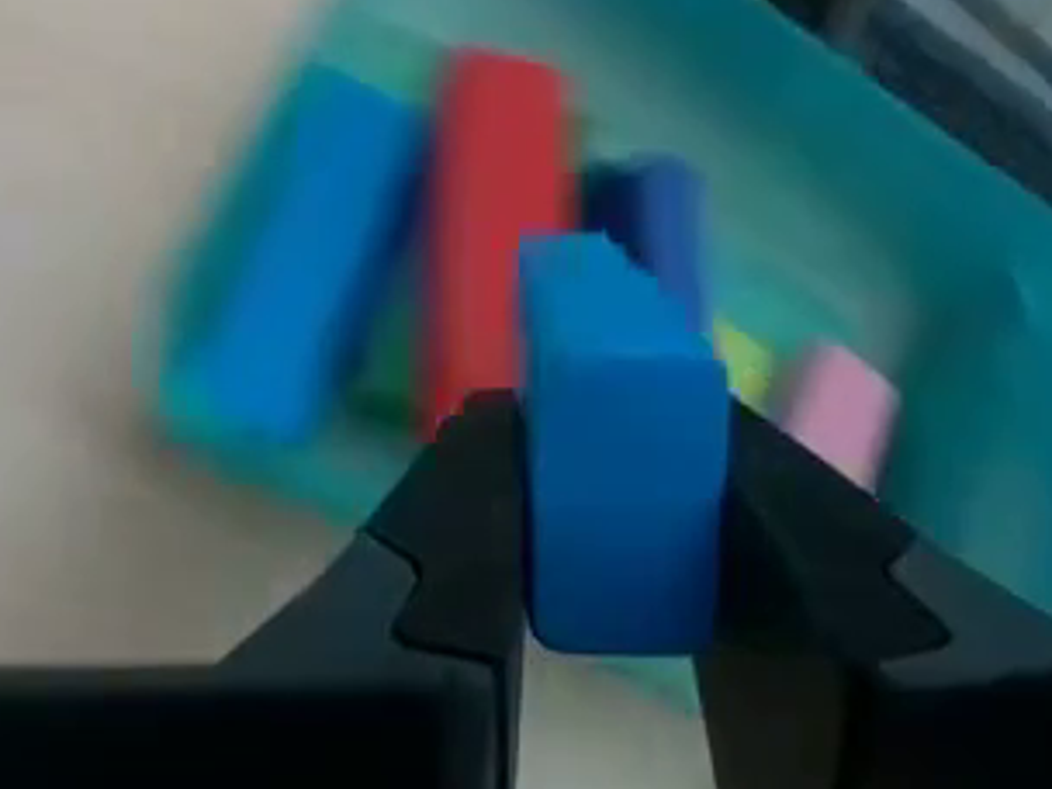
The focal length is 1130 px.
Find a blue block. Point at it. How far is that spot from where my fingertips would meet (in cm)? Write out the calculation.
Where the fingertips would meet: pixel (606, 432), depth ≈ 10.9 cm
Blue block: pixel (624, 392), depth ≈ 8.3 cm
Ahead = object depth - fingertip depth = 8.3 - 10.9 = -2.6 cm
Right of the fingertips ≈ -0.1 cm
Down from the fingertips ≈ -0.7 cm
Straight-line distance = √(ahead² + right² + down²) = √((-2.6)² + (-0.1)² + (-0.7)²) = 2.7 cm
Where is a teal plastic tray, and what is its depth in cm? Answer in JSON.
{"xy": [887, 250], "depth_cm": 28.8}
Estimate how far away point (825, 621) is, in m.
0.064
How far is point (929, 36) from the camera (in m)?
0.779
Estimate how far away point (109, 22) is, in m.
0.232
